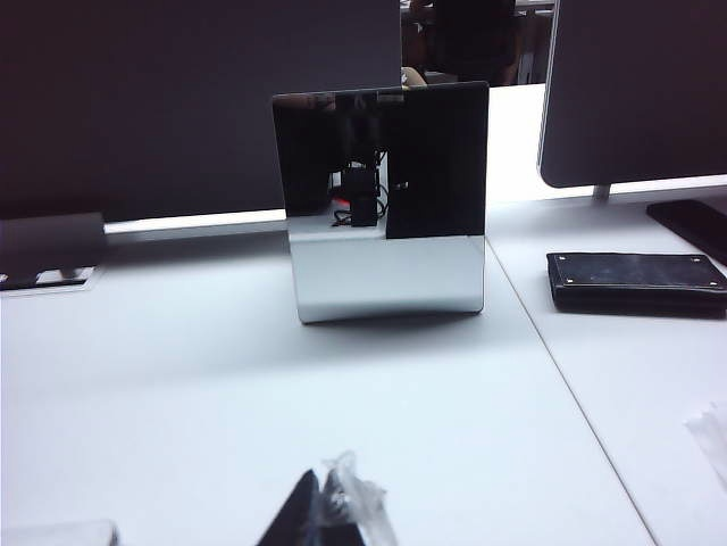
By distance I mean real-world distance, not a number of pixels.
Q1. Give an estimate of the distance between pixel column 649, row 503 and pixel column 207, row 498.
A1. 304mm.

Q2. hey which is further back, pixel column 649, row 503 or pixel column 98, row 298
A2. Pixel column 98, row 298.

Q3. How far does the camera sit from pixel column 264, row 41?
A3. 638mm.

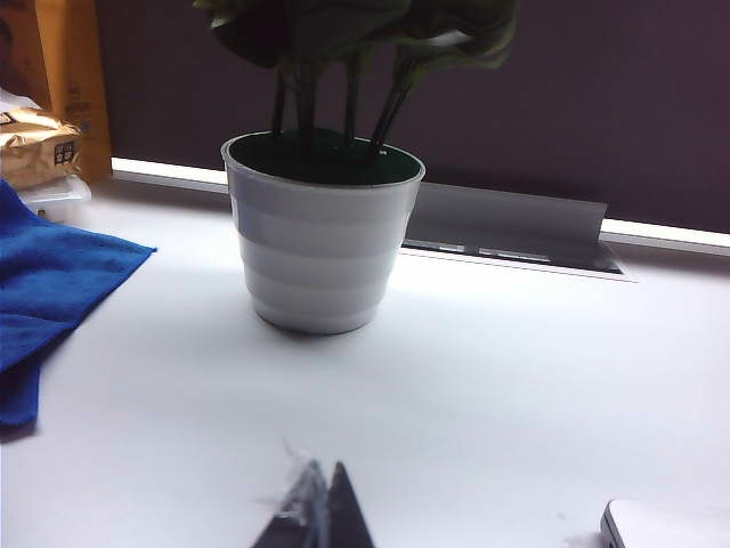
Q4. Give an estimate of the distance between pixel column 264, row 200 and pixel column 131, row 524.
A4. 206mm.

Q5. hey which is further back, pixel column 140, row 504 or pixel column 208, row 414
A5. Pixel column 208, row 414.

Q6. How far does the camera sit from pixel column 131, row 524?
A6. 250mm.

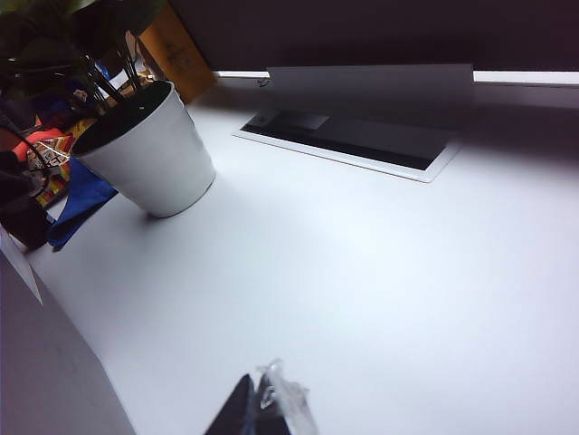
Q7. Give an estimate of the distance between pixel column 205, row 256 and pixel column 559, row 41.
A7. 412mm.

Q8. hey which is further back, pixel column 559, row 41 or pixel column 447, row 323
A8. Pixel column 559, row 41.

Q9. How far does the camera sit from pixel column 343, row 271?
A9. 365mm.

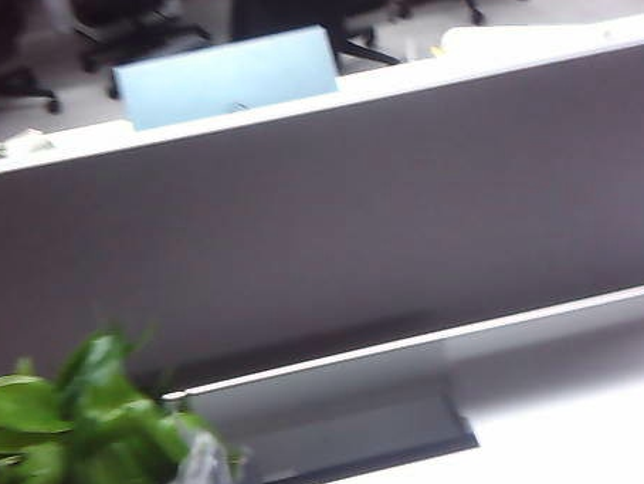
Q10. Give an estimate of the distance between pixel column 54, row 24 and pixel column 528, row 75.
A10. 3732mm.

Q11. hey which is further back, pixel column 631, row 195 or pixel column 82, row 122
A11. Pixel column 82, row 122.

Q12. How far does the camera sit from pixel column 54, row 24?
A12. 3663mm.

